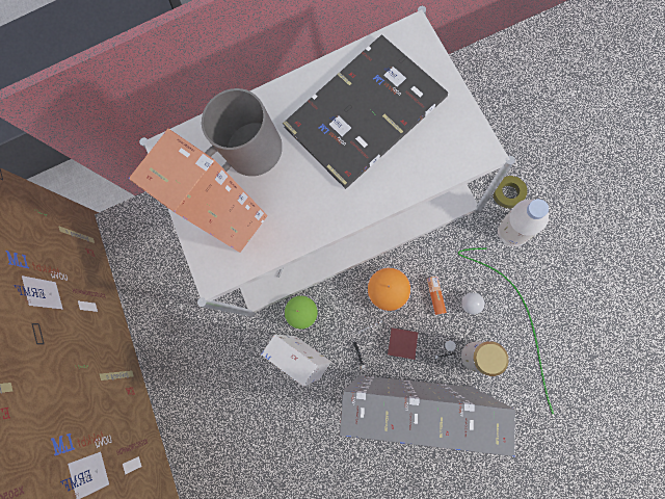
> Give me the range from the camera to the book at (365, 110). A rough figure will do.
Roughly 677 millimeters from the viewpoint.
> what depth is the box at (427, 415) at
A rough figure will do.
546 millimeters, roughly.
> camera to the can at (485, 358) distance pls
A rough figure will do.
I'd say 703 millimeters.
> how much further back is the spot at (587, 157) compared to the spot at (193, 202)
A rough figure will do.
The spot at (587, 157) is farther by 397 millimeters.
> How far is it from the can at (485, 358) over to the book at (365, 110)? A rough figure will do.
Roughly 420 millimeters.
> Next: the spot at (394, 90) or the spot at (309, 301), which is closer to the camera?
The spot at (394, 90), it seems.
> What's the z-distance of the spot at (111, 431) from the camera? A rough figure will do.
Approximately 744 millimeters.
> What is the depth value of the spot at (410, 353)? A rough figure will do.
Somewhere near 843 millimeters.
